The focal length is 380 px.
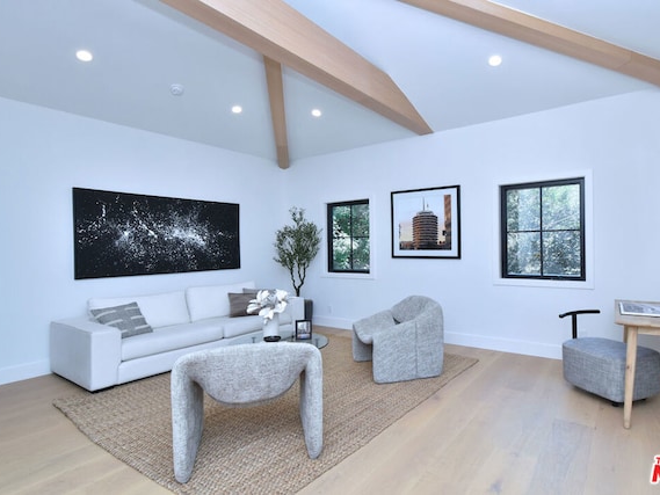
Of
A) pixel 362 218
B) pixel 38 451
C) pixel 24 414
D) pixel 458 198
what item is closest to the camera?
pixel 38 451

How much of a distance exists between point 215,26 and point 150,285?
10.4 ft

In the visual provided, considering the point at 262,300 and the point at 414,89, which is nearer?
the point at 262,300

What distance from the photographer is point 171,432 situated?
101 inches

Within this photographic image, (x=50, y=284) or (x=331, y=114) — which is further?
(x=331, y=114)

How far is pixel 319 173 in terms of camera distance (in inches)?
238

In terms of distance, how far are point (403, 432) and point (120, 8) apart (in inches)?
154

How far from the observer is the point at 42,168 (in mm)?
3877

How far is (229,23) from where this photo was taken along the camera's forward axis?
2.68 metres

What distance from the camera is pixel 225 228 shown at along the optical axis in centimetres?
551

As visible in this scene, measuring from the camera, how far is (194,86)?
13.7ft

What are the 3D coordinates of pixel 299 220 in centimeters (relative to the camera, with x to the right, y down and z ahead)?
(-49, -44, 621)

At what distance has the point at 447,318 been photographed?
4.81 metres

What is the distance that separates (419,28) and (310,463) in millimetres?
3461

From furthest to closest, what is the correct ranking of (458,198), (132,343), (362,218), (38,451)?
(362,218) → (458,198) → (132,343) → (38,451)

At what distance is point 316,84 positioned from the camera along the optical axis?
171 inches

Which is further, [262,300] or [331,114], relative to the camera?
[331,114]

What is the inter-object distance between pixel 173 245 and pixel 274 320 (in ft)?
7.68

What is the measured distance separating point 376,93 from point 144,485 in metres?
3.67

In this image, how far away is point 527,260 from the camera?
4.30m

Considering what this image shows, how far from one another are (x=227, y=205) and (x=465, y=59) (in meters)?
3.62

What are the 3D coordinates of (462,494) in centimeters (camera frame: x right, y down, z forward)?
(67, 124, 189)

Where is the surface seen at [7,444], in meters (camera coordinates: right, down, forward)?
(-2.11, 1.29, 2.50)
